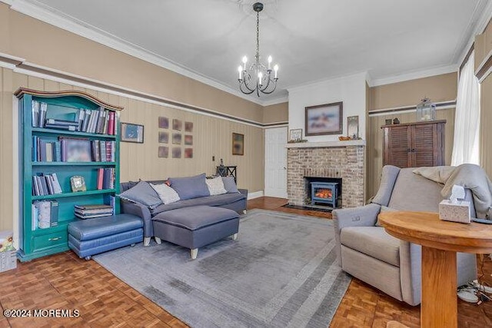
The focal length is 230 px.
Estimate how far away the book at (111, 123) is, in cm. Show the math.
Endpoints: (112, 111), (110, 135)
Physical size ≈ 33.9 cm
Apparent size = √((112 - 110)² + (135 - 111)²) = 24 px
Distance = focal length × physical size / apparent size = 230 × 33.9 / 24 = 324.9 cm
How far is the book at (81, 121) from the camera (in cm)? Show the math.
Endpoints: (83, 108), (79, 131)
Physical size ≈ 30.5 cm
Apparent size = √((83 - 79)² + (131 - 108)²) = 23 px
Distance = focal length × physical size / apparent size = 230 × 30.5 / 23 = 305.0 cm
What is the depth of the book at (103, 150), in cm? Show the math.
Endpoints: (102, 140), (103, 162)
Physical size ≈ 30.3 cm
Apparent size = √((103 - 102)² + (162 - 140)²) = 22 px
Distance = focal length × physical size / apparent size = 230 × 30.3 / 22 = 316.8 cm
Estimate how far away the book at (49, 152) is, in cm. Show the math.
Endpoints: (48, 142), (49, 162)
Physical size ≈ 24.1 cm
Apparent size = √((49 - 48)² + (162 - 142)²) = 20 px
Distance = focal length × physical size / apparent size = 230 × 24.1 / 20 = 277.1 cm
